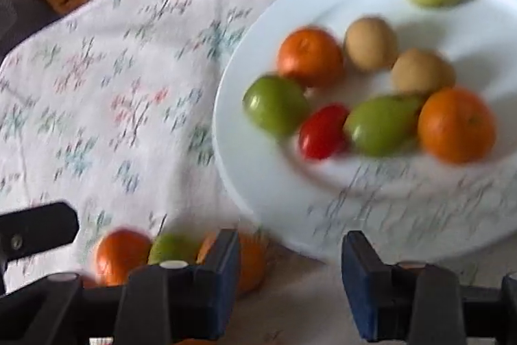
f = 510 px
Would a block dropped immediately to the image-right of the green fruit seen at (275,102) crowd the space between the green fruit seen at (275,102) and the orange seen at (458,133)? yes
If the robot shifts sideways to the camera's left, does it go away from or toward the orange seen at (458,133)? away from
